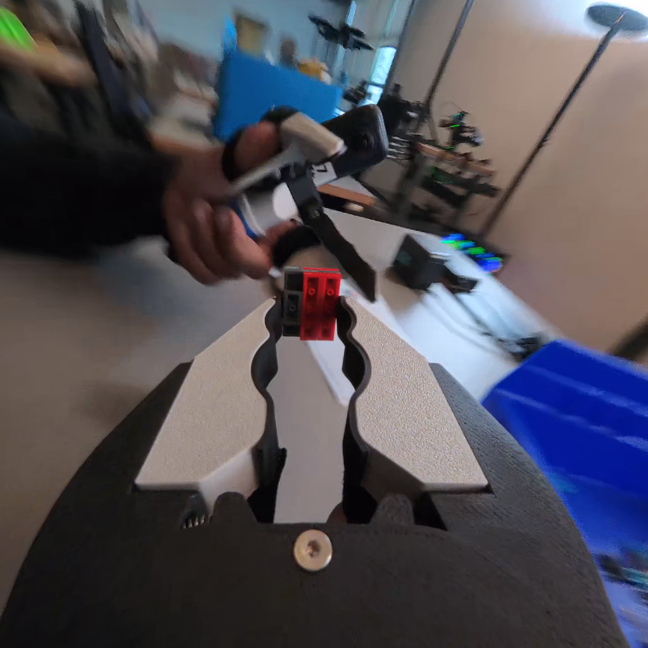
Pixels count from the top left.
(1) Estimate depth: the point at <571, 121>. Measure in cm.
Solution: About 258.1 cm from the camera.
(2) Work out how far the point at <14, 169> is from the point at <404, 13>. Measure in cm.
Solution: Roughly 657.6 cm in a straight line.
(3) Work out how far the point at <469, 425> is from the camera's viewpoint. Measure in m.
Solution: Looks like 0.078 m.
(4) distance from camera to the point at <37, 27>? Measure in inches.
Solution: 105.2 in from the camera.
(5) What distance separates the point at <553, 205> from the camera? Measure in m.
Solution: Estimated at 2.633 m.
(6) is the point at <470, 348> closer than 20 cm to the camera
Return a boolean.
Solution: false
